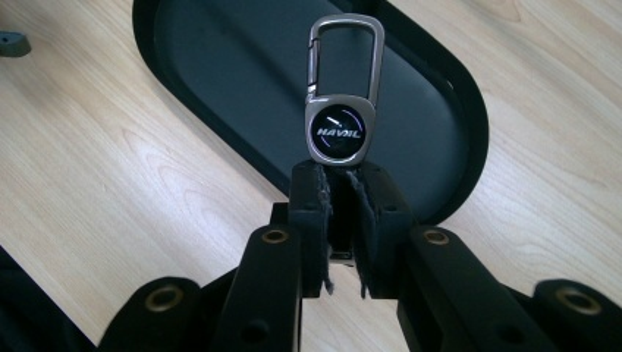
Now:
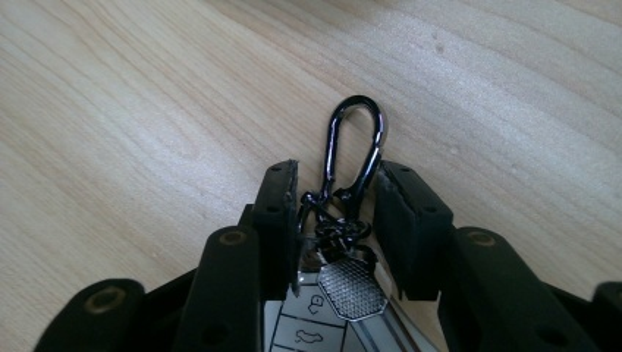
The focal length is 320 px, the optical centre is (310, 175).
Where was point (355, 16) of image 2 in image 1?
hidden
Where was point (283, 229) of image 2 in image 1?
on the gripper
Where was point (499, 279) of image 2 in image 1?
on the gripper
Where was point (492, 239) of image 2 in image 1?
on the gripper
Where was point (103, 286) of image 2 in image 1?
on the gripper
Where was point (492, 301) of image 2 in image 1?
on the gripper
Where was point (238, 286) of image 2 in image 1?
on the gripper
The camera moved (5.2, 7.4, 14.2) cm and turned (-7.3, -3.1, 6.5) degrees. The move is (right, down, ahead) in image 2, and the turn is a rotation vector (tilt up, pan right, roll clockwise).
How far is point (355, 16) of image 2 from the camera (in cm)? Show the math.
Match in image 1: hidden, so can't triangulate
Depth by eye ≈ 10.7 cm
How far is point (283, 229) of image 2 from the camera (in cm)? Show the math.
Match in image 1: it moves with the camera, so can't triangulate
Depth by eye ≈ 7.2 cm
